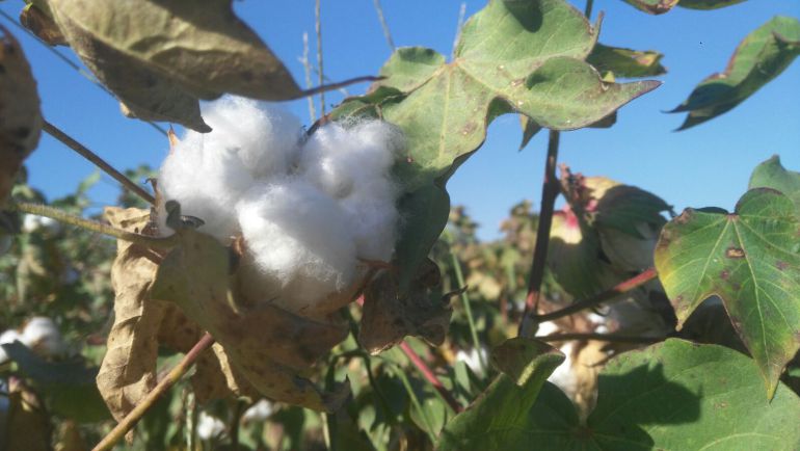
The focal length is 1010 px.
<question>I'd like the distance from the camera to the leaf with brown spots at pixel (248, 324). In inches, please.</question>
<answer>10.9 in.</answer>
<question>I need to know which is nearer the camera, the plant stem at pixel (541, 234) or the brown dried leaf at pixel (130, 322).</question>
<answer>The brown dried leaf.</answer>
